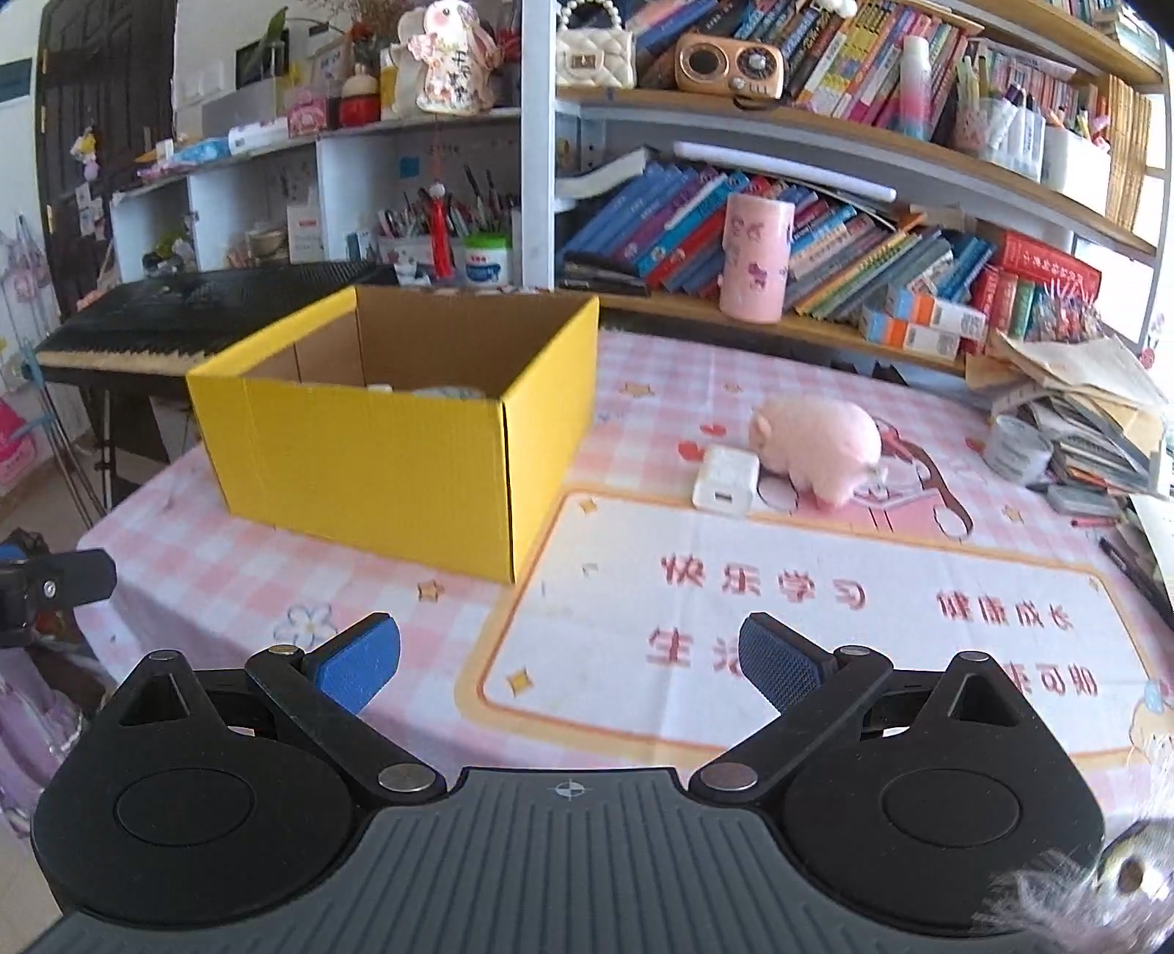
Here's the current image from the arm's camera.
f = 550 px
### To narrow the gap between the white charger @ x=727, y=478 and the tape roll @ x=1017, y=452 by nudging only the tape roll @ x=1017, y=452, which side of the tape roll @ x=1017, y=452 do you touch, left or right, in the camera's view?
right

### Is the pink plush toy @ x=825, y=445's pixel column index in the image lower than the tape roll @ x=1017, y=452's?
yes

